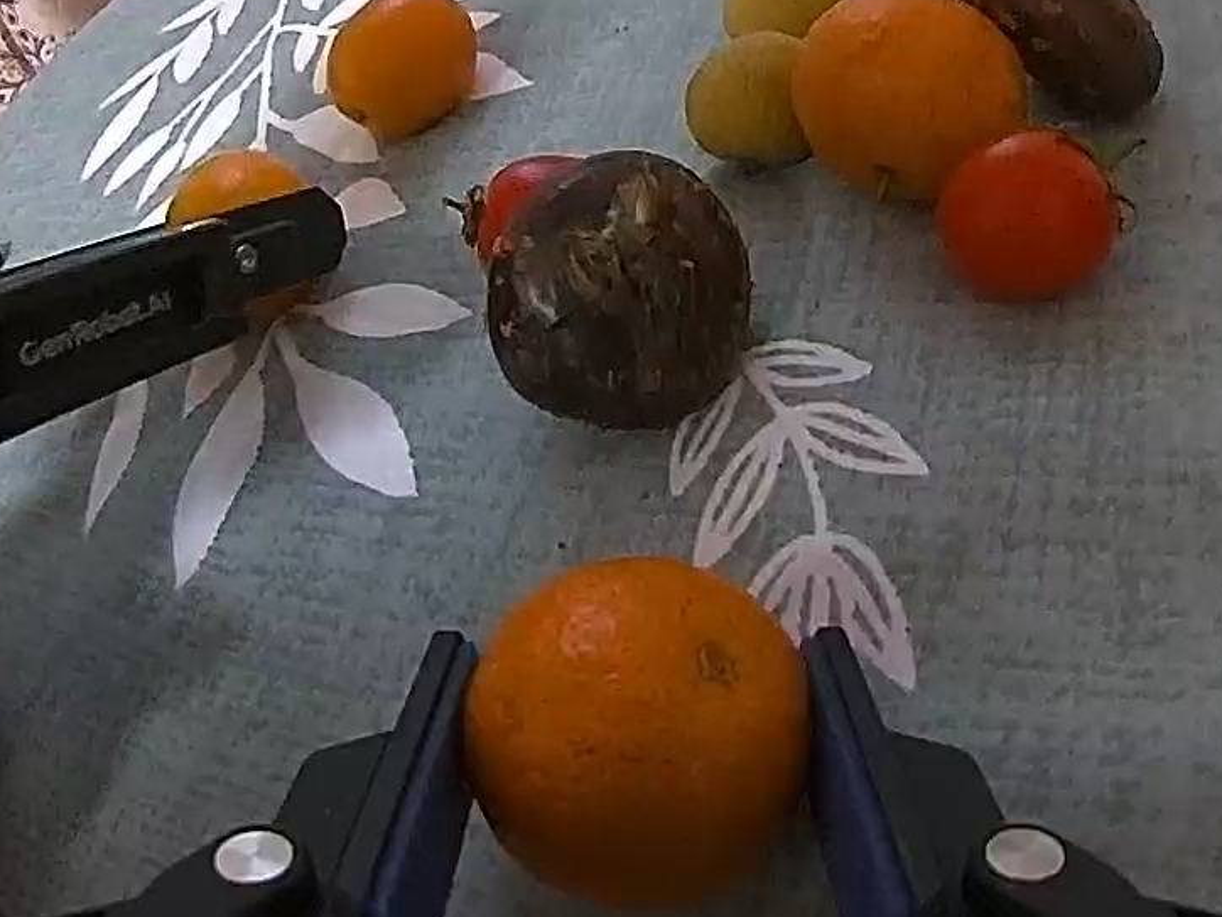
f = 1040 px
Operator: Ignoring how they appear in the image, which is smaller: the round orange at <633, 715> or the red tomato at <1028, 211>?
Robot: The red tomato.
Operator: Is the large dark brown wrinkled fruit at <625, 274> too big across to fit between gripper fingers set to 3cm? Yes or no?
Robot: Yes.
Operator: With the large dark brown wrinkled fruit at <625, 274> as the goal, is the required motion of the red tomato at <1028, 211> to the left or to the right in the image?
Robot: Left.
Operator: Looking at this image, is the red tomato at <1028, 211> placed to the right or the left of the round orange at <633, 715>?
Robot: Right.
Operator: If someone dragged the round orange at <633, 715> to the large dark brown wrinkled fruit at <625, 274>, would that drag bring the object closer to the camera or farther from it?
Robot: Farther.
